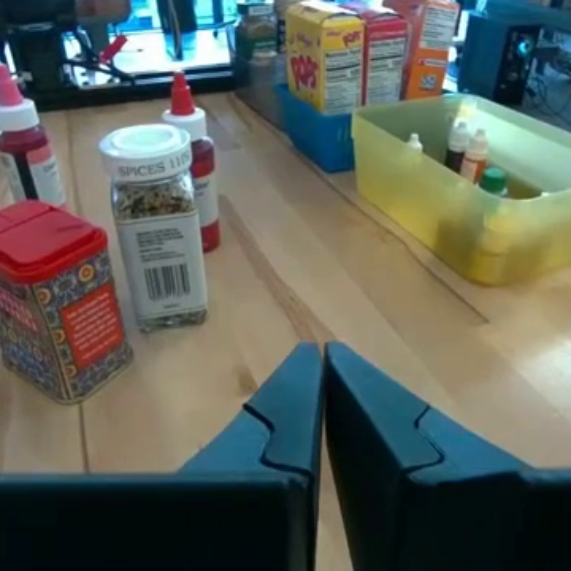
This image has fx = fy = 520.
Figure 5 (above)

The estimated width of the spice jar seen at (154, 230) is 4 cm.
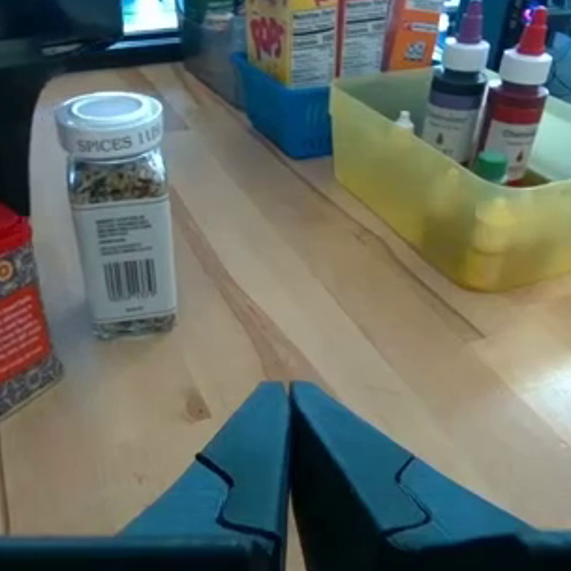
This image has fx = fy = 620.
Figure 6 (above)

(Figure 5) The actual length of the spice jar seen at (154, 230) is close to 11 cm.
